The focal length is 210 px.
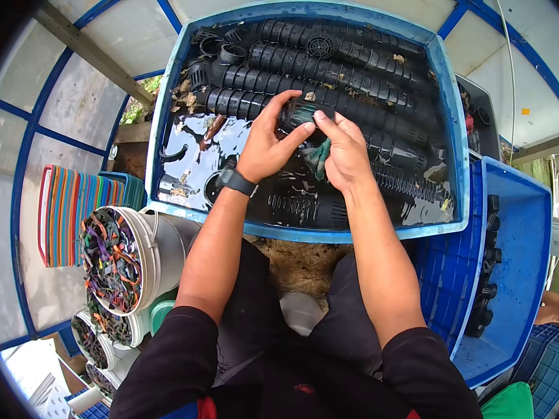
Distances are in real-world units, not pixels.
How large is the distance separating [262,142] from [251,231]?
0.623 feet

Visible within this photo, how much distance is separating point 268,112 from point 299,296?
72.9cm

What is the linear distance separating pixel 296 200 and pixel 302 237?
0.07 meters

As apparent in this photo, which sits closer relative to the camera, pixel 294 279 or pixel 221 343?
pixel 221 343

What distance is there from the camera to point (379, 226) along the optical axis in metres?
0.28

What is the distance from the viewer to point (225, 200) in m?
0.32

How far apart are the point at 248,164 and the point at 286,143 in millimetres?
63

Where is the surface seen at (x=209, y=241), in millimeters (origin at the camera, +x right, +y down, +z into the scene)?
(-104, 47, 306)

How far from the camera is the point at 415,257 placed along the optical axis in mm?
715

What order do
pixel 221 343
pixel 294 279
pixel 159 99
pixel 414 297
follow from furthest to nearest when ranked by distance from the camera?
pixel 294 279 → pixel 159 99 → pixel 221 343 → pixel 414 297

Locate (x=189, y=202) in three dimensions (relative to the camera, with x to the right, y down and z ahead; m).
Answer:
(-0.202, -0.016, 0.452)

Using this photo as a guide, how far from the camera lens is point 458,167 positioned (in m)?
0.39

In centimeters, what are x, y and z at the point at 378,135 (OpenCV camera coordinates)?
(22.0, -16.8, 42.2)

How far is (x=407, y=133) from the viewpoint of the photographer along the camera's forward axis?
0.43 metres

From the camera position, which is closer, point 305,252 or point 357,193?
point 357,193

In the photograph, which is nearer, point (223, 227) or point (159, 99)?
point (223, 227)

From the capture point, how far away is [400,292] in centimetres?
25.4

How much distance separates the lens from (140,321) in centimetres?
57.6

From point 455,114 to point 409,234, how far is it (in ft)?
1.14

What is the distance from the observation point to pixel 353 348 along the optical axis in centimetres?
33.3

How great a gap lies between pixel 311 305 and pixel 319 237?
453 millimetres

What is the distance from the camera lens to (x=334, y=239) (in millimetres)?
411

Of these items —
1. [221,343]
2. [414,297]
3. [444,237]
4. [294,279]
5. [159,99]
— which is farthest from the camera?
[294,279]
